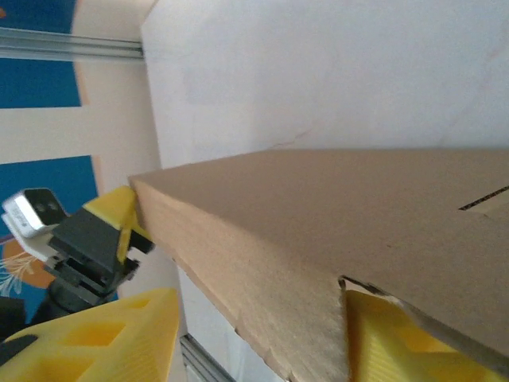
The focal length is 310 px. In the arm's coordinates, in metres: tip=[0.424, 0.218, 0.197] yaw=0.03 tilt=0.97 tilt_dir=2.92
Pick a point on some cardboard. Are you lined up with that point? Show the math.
Cardboard: at (267, 228)
Where the gripper would land if lowered straight down: (282, 292)
Gap right in the picture ≈ -0.020 m
Gap up in the picture ≈ 0.013 m
Picture right, in the arm's axes = (cos(yaw), sin(yaw)) = (cos(0.03), sin(0.03)) = (1.000, 0.030)
Picture up, in the arm's axes = (-sin(yaw), cos(yaw)) = (-0.030, 1.000)
Move = gap right × picture right + gap up × picture up = -0.020 × (1.000, 0.030) + 0.013 × (-0.030, 1.000) = (-0.020, 0.012) m
Goal = tip + move = (0.424, 0.218) + (-0.020, 0.012) = (0.404, 0.230) m
Length of the move = √((-0.020)² + 0.012²) = 0.023 m
Lined up (within 0.02 m)? 0.023 ≥ 0.02, so no
